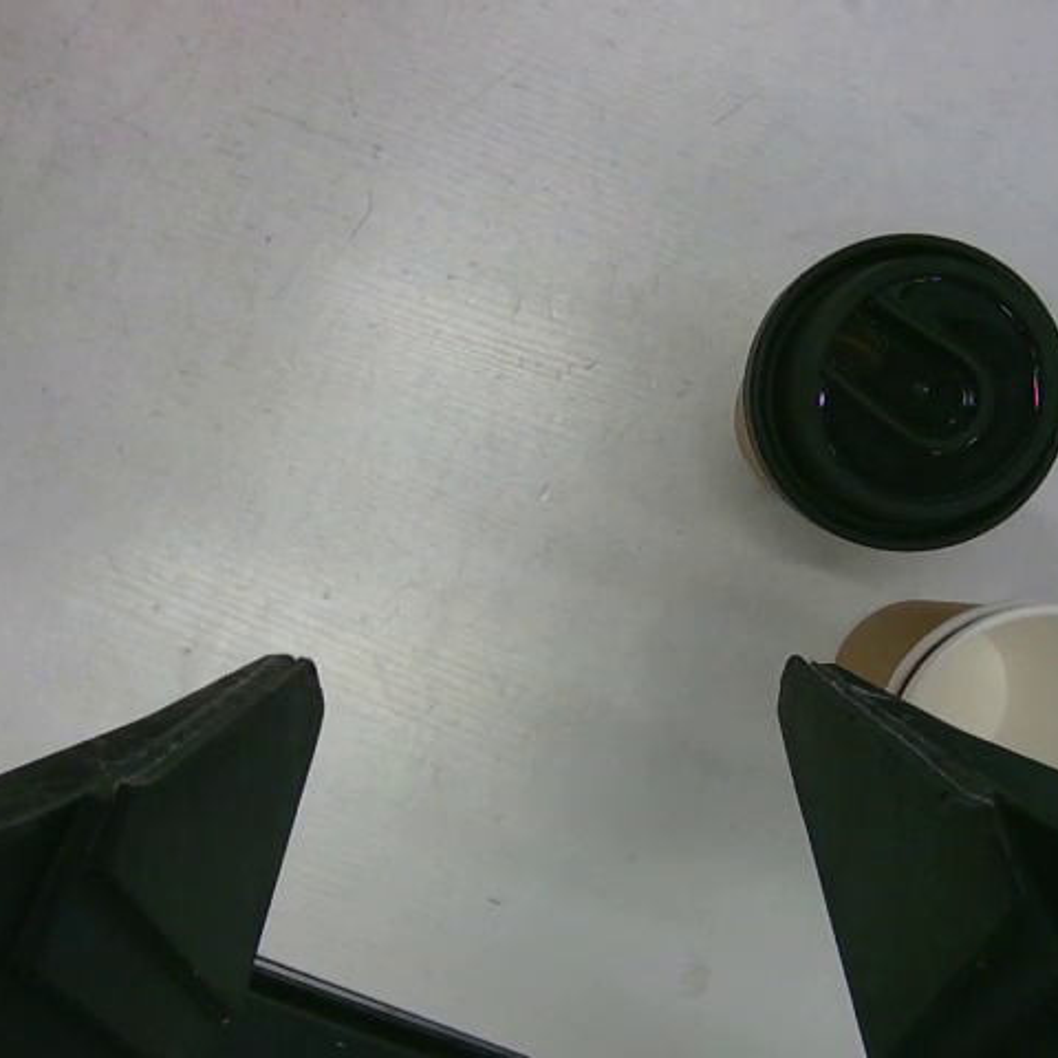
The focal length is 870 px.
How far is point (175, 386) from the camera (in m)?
0.335
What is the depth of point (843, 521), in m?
0.242
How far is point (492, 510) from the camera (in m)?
0.337
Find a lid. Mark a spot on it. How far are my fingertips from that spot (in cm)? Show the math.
Where the fingertips would meet: pixel (531, 635), depth ~ 14.9 cm
Lid: pixel (909, 386), depth ~ 23.1 cm
Forward = object depth - fingertip depth = 23.1 - 14.9 = 8.2 cm
Right of the fingertips ~ 9.9 cm
Down from the fingertips ~ -5.6 cm
Distance = sqrt(forward**2 + right**2 + down**2) = sqrt(8.2**2 + 9.9**2 + (-5.6)**2) = 14.0 cm
